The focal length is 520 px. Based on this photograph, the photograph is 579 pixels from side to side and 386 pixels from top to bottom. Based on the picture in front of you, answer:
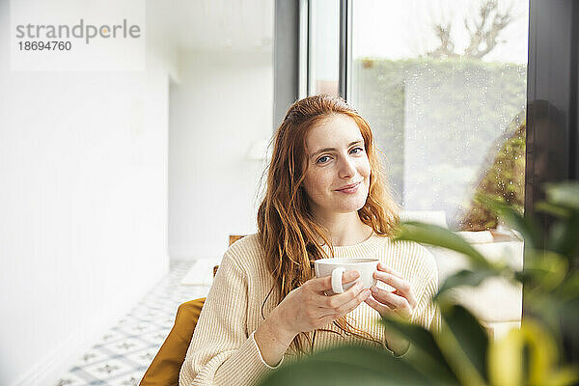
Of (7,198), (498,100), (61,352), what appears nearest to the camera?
(498,100)

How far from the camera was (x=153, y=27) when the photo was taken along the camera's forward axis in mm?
4992

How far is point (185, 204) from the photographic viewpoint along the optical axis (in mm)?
6863

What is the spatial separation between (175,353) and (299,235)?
364mm

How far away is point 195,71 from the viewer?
6.84 metres

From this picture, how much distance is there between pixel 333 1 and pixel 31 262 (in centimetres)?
186

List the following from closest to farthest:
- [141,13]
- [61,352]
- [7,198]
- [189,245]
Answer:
[7,198] → [61,352] → [141,13] → [189,245]

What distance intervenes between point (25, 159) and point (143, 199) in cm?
232

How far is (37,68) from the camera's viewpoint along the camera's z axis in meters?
2.58

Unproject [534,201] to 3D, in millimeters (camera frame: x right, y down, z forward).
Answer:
(268, 9, 571)

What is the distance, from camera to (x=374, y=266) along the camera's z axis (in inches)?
29.2

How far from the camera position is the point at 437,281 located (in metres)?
1.08

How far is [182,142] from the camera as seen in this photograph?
6805 millimetres

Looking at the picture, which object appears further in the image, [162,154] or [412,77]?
[162,154]

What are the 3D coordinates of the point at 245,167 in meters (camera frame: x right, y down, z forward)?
(-0.58, -0.34, 6.88)

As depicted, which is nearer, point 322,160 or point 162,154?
point 322,160

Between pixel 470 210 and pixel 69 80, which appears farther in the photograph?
pixel 69 80

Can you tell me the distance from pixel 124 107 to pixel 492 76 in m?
3.57

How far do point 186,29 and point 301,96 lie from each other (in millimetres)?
3878

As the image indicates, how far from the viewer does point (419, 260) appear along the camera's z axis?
42.7 inches

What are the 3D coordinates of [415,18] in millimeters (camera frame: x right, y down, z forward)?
(311, -430, 1286)

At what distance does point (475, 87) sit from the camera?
873 millimetres

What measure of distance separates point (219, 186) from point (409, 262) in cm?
590
